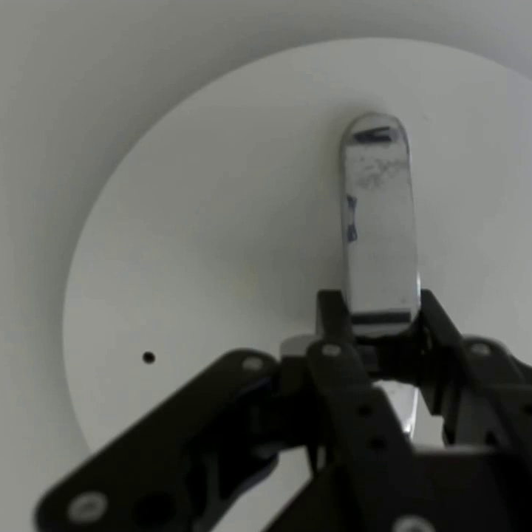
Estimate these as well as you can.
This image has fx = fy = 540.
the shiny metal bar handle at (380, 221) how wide Approx. 2.2 centimeters
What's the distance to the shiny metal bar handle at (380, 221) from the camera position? Approx. 16.6 centimeters
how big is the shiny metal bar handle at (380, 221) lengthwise Approx. 6.9 centimeters
